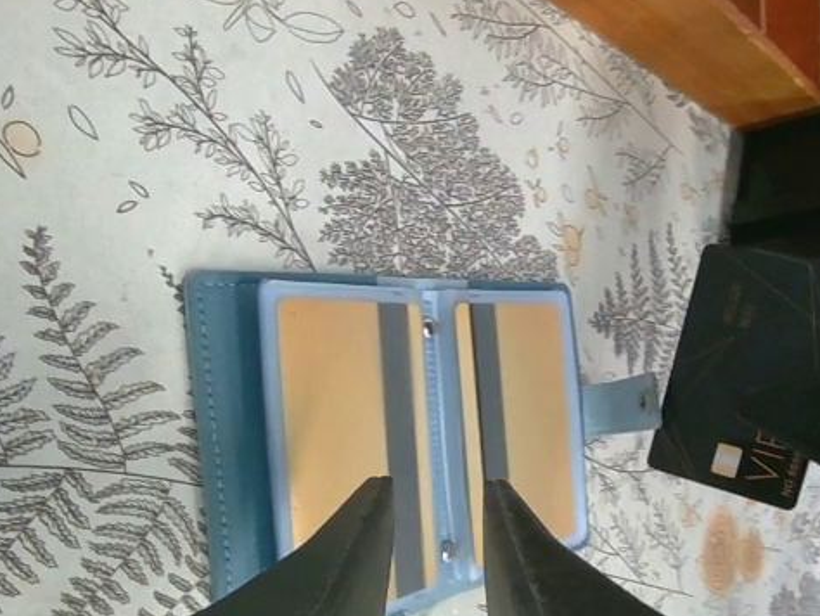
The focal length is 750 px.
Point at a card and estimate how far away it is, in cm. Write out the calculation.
Location: (768, 312)
Edges: (719, 488), (785, 257)
Apparent span = √((785 - 719)² + (488 - 257)²) = 240 px
Physical span ≈ 8.3 cm
Depth = focal length × physical span / apparent span = 750 × 8.3 / 240 = 25.9 cm
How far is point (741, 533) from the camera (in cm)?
41.0
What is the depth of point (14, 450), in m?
0.154
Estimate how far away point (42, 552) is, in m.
0.157
